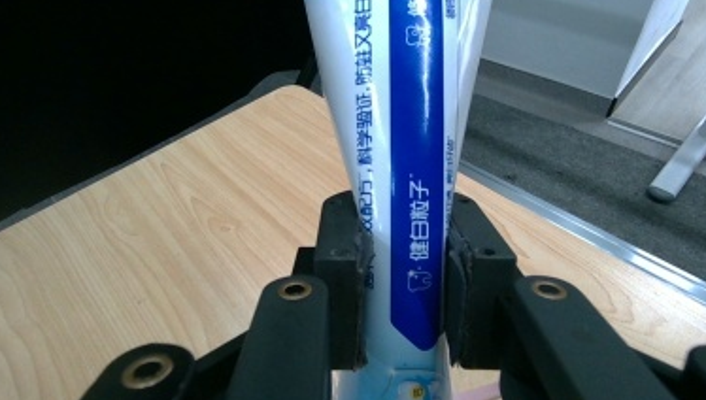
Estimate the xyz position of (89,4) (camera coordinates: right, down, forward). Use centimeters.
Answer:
(-36.8, -27.3, 57.5)

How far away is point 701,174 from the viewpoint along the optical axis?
1168mm

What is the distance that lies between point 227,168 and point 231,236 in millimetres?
98

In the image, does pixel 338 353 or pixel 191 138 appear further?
pixel 191 138

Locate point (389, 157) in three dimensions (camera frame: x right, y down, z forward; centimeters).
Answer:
(0.7, -0.8, 8.0)

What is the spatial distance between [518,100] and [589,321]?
159.2 cm

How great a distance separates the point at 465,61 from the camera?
3.11 inches

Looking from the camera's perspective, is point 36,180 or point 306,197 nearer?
point 306,197

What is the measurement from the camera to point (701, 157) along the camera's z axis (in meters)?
1.176

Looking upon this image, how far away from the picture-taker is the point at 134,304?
332 millimetres

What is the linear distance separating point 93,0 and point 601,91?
1443 millimetres

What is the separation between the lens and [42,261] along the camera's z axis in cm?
37.3

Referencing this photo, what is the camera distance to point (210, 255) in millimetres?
360

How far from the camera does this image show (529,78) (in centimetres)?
150.4

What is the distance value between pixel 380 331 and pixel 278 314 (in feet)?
0.096

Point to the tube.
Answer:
(404, 144)

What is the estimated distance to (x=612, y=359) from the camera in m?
0.053

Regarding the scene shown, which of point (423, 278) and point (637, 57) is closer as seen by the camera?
point (423, 278)
